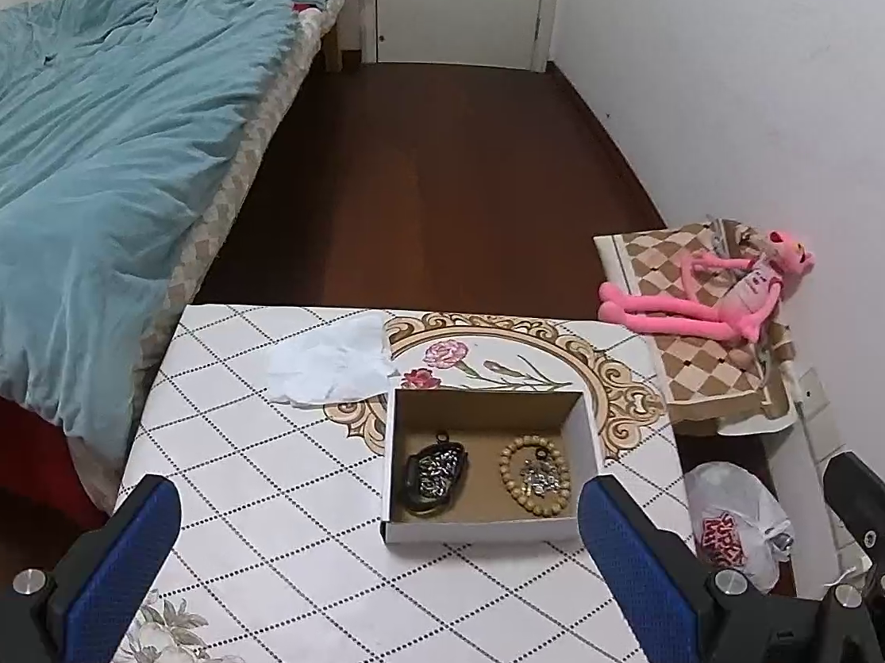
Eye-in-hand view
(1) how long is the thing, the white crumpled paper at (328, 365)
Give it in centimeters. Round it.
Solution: 13 centimeters
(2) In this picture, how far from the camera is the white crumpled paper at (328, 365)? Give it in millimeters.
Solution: 508 millimeters
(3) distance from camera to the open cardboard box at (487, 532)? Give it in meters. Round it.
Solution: 0.36 meters
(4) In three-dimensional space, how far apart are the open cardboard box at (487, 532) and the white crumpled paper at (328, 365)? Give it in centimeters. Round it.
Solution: 24 centimeters
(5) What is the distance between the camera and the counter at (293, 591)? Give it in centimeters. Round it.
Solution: 37 centimeters
